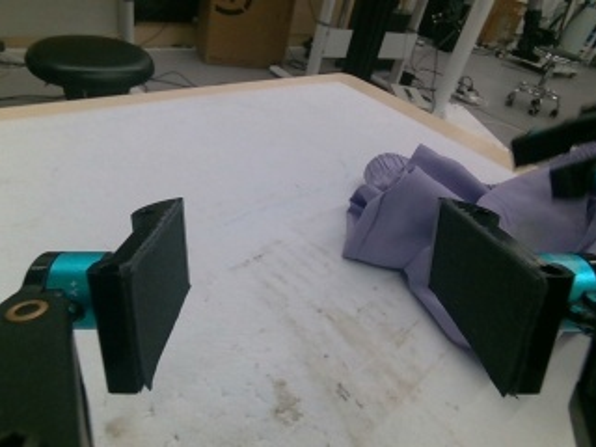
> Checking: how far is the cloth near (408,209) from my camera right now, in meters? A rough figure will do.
About 0.28 m
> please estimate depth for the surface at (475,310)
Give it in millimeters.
About 91 mm
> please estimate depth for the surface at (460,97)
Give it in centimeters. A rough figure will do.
About 286 cm
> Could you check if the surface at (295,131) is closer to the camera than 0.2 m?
No
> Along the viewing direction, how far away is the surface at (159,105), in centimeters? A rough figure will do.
About 42 cm
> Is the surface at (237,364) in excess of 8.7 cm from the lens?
Yes
